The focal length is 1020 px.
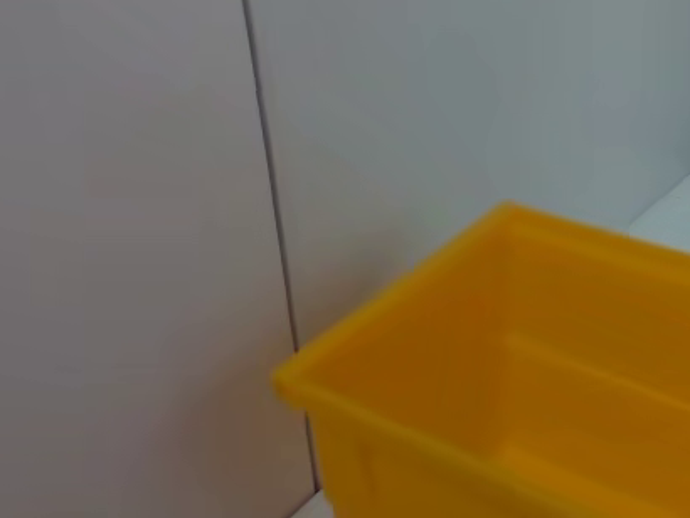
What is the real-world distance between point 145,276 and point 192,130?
0.051m

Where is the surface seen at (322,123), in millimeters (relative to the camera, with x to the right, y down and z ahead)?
(-8, -51, 386)

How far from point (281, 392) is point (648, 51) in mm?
351

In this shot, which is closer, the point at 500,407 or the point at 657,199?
the point at 500,407

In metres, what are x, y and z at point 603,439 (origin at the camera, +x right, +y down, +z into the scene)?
(0.106, 0.074, 0.414)

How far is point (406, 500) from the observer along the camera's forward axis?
319 mm

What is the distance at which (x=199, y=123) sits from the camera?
1.120 feet

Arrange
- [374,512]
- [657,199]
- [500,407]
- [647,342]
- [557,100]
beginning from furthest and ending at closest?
1. [657,199]
2. [557,100]
3. [500,407]
4. [647,342]
5. [374,512]

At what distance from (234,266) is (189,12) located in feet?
0.303

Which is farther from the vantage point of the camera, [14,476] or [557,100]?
[557,100]

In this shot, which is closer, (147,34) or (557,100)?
(147,34)

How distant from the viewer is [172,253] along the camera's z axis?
348 millimetres

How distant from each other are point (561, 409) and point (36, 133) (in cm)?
23.8

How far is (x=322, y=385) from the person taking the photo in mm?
339

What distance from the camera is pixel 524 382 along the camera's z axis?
0.430 metres

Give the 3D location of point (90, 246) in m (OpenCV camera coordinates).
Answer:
(-0.078, -0.004, 0.322)

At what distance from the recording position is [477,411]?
0.424m

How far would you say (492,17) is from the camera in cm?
44.9

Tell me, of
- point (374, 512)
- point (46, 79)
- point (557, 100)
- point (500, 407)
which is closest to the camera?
point (46, 79)

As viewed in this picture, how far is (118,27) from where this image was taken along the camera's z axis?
0.308 meters

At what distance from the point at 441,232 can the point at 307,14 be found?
13.9 centimetres

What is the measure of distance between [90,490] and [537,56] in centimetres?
28.3

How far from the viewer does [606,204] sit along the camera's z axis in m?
0.592
